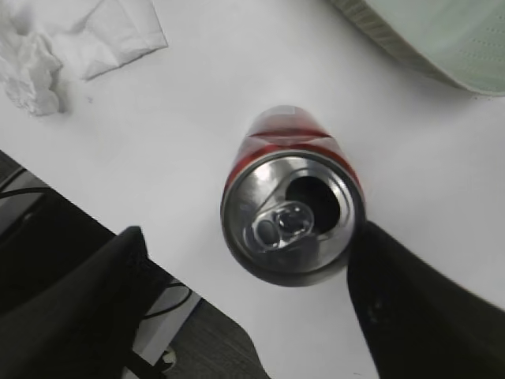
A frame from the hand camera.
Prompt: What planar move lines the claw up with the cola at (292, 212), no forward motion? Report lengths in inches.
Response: Right by 0.6 in, then up by 0.2 in.

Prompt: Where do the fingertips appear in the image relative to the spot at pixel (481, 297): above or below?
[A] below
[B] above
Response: B

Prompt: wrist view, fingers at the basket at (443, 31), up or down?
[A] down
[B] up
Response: B

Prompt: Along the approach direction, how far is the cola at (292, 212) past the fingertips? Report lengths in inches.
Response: 0.6 in.

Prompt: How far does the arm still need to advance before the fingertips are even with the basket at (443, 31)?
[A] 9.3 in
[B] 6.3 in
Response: B

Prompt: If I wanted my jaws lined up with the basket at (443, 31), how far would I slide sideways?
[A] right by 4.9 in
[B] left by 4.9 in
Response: A

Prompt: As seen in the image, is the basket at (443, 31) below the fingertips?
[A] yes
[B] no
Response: B

